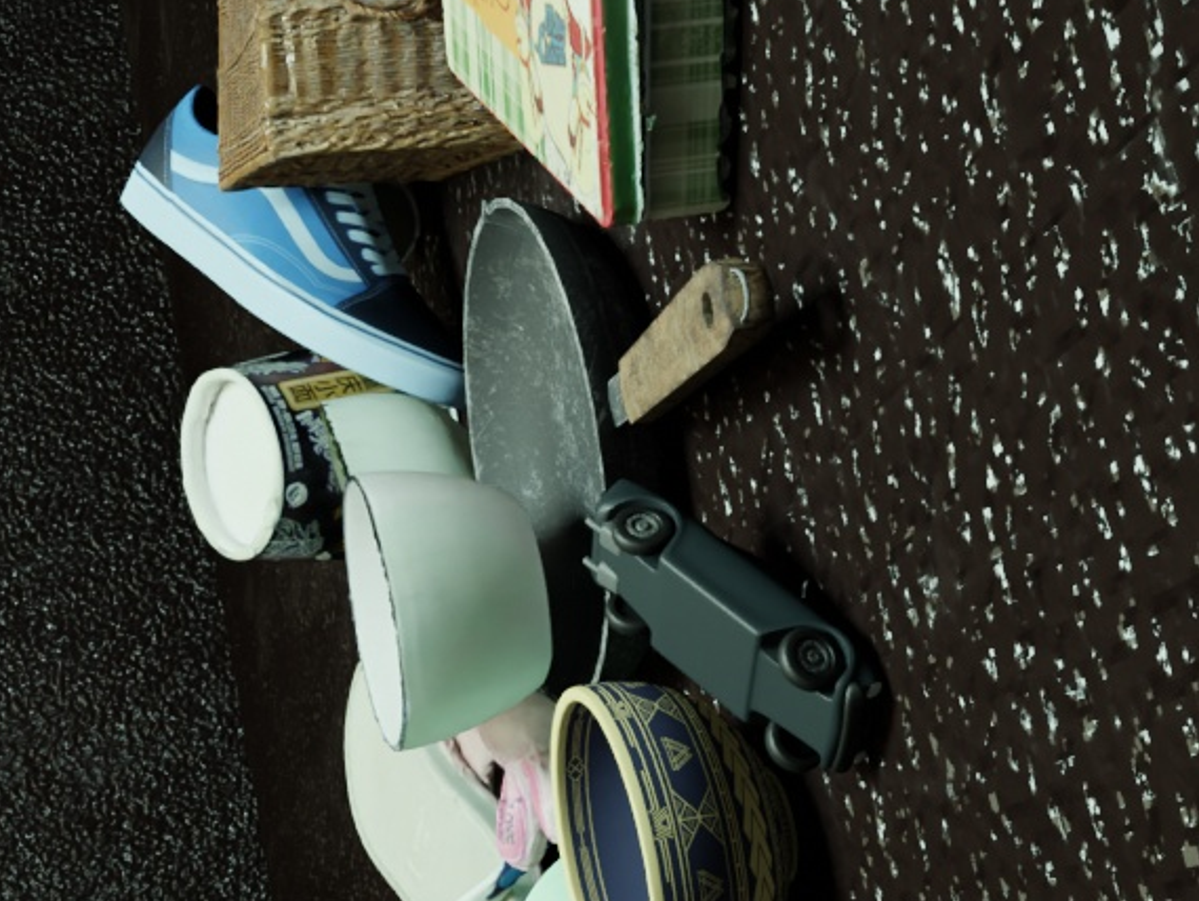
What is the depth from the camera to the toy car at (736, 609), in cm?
57.6
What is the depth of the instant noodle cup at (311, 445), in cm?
105.7
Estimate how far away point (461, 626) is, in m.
0.75
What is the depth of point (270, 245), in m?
0.94
